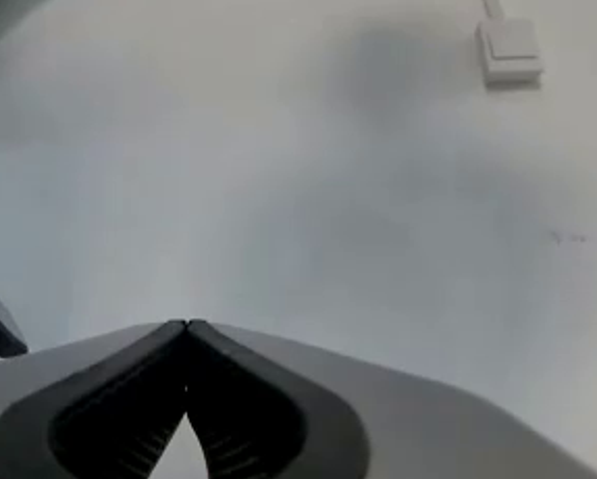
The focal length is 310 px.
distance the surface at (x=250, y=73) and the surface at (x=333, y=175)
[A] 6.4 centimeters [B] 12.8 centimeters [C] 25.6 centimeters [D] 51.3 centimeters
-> [C]
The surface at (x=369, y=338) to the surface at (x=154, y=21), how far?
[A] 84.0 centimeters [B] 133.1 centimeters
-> [A]
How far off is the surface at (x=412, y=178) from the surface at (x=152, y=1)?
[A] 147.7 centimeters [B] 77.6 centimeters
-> [B]
